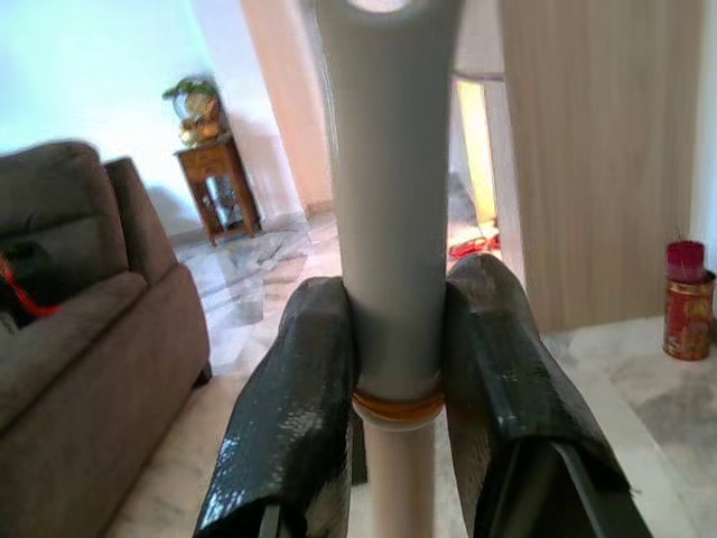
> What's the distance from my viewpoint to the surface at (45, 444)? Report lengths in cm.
90.9cm.
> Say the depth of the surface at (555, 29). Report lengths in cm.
106.2cm.
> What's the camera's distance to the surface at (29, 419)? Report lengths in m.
0.886m.
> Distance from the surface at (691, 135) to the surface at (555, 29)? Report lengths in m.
0.441m.
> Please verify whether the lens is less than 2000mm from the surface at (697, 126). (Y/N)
Y.
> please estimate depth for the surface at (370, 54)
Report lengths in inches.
2.5in.
